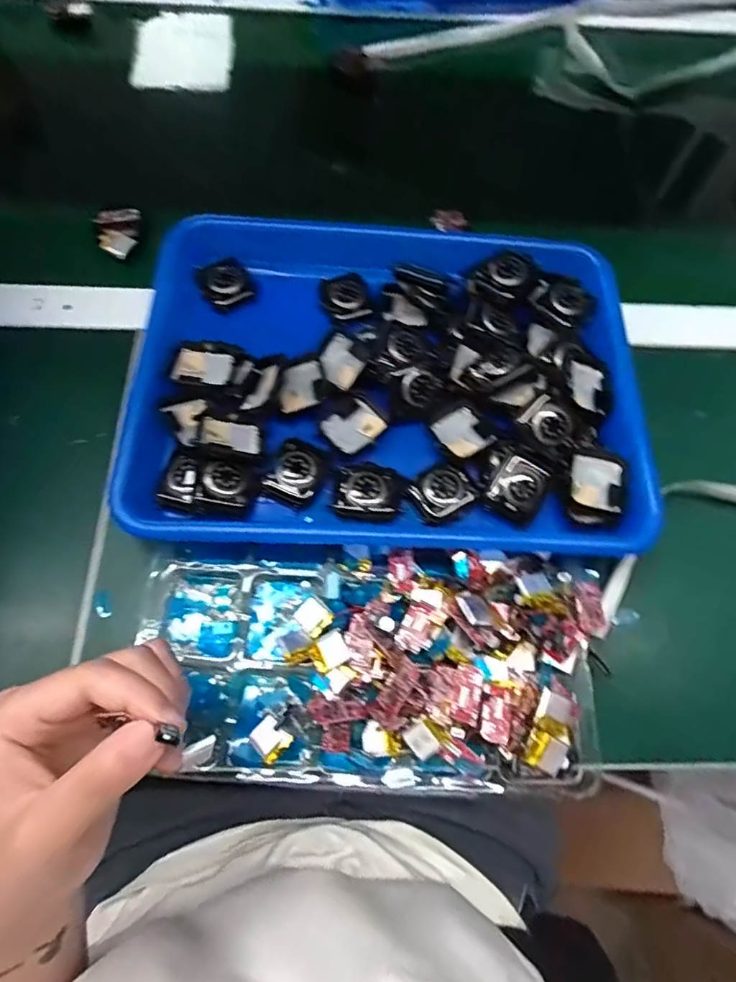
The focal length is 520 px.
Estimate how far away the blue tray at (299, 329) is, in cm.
36.3
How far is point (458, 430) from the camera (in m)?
0.337
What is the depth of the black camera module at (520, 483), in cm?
32.8
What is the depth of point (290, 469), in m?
0.329
